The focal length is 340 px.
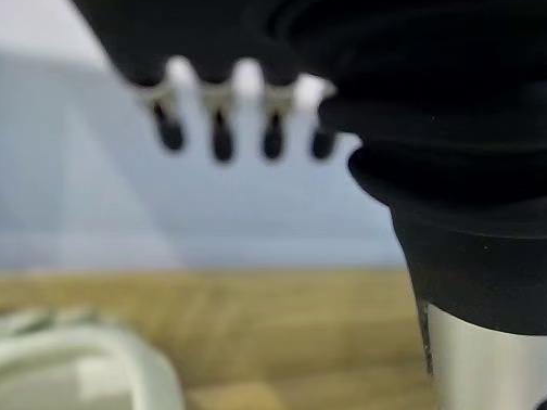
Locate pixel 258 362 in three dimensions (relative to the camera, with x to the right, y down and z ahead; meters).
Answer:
(-0.011, 0.121, 0.258)

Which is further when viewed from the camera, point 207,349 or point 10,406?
point 207,349

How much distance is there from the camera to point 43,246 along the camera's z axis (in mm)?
303

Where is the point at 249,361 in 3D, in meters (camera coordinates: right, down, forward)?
(-0.019, 0.119, 0.256)

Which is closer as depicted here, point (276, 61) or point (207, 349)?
point (276, 61)

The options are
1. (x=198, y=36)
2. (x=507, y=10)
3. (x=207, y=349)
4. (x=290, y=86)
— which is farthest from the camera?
(x=207, y=349)

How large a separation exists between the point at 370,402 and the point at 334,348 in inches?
1.91

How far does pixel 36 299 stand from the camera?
8.80 inches

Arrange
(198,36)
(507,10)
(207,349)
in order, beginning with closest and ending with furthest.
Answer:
(507,10) < (198,36) < (207,349)

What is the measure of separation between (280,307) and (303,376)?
5.5cm

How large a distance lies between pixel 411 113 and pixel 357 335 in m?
0.27

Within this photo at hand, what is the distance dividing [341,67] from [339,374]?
0.869 ft

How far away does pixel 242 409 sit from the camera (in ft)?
0.79

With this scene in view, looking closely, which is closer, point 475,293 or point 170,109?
point 475,293

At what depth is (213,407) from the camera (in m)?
0.24

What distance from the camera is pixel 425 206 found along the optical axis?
2.84 inches

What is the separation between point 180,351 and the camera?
243mm

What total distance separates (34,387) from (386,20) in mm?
230

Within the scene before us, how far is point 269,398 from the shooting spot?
250 millimetres

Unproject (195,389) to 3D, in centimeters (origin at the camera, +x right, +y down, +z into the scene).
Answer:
(-5.5, 13.1, 23.7)

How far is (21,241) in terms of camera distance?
29.8cm

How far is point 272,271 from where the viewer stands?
0.29m

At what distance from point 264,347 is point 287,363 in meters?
0.02
